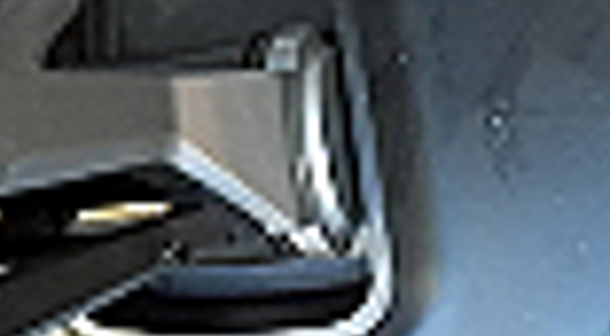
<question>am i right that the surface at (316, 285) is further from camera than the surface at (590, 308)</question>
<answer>yes</answer>
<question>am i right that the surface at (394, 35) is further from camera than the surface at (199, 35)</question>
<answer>no</answer>
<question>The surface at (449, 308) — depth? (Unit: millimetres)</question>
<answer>389 mm</answer>
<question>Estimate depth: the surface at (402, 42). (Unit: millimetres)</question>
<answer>395 mm</answer>
